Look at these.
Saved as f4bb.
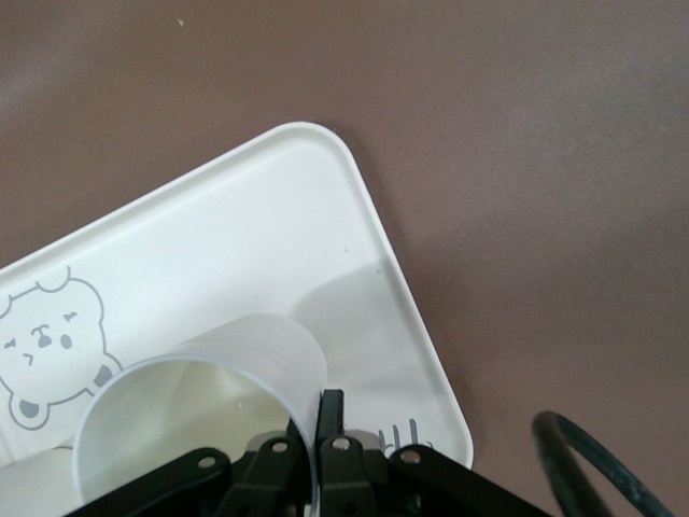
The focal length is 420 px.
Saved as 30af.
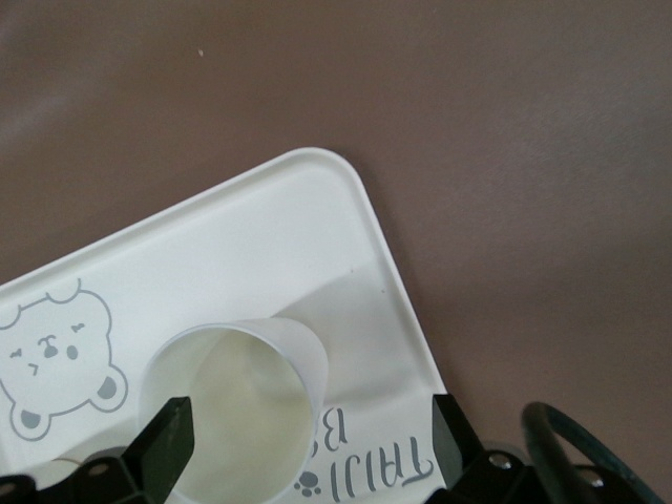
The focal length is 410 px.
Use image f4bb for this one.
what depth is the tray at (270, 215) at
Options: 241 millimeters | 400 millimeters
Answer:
241 millimeters
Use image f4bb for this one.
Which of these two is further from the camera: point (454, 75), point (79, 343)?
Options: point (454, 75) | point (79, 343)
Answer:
point (79, 343)
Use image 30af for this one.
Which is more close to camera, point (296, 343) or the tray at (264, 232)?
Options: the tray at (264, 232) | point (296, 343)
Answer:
point (296, 343)
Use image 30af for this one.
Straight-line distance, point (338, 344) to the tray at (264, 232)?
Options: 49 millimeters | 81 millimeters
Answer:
81 millimeters
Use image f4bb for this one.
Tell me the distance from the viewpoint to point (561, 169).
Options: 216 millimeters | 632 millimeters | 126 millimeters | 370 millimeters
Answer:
216 millimeters
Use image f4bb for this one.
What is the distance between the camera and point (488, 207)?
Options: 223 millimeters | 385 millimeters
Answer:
223 millimeters
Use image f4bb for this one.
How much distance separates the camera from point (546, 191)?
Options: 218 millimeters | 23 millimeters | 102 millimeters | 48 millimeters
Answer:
218 millimeters
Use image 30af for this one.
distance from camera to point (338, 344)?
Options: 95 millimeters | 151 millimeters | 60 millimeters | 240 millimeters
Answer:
240 millimeters
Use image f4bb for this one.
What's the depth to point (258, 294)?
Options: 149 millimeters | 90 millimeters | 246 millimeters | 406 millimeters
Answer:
246 millimeters
